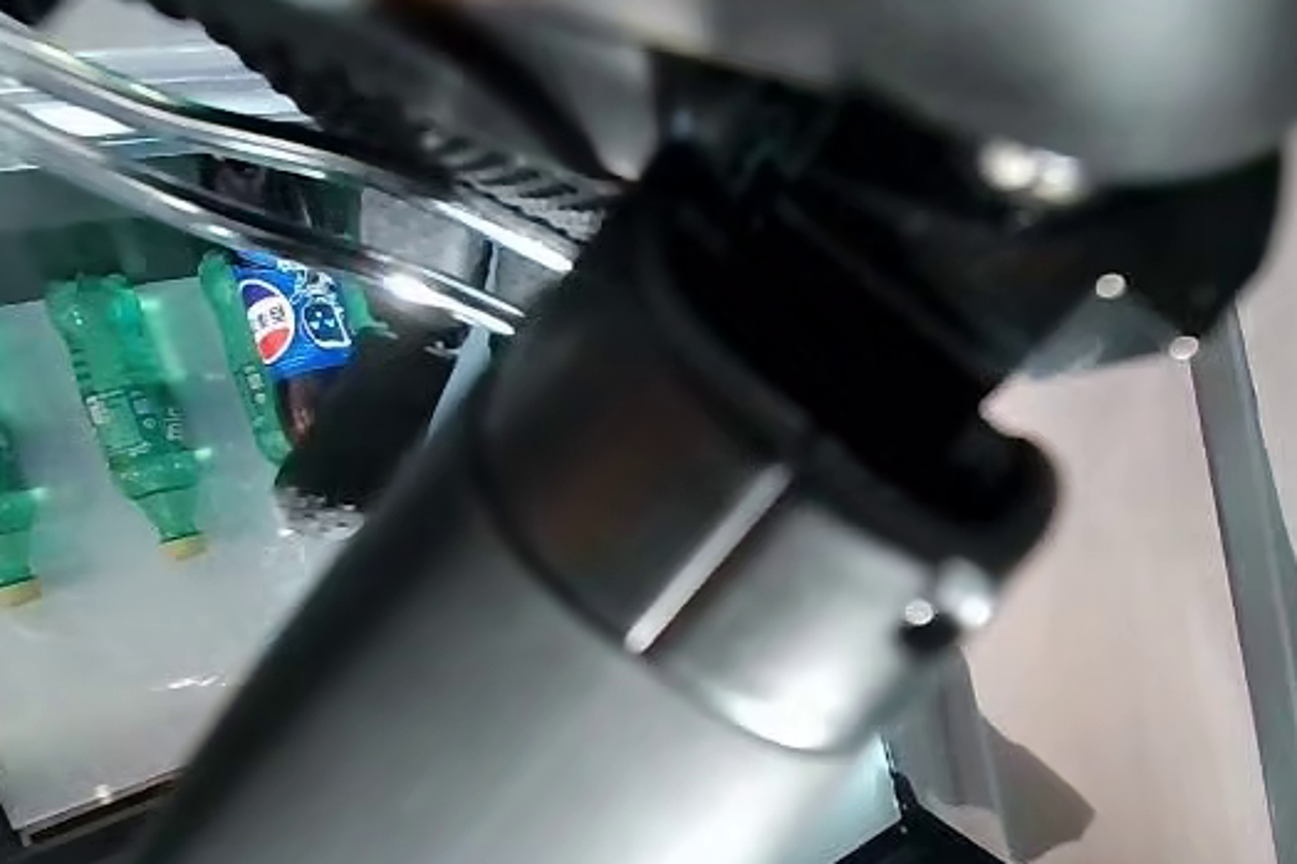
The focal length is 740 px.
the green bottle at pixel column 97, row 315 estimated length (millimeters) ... 226
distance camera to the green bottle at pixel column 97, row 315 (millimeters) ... 562
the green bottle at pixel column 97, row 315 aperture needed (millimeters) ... 66
